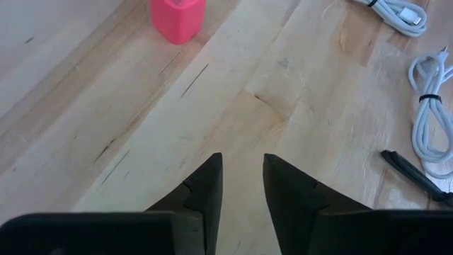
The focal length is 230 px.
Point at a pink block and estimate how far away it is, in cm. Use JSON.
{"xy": [178, 17], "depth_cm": 15.6}
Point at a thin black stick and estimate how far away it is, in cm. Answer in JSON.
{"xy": [415, 173], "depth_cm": 18.1}
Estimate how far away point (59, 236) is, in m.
0.034
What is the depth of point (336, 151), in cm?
18.3
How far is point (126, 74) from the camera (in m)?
0.167
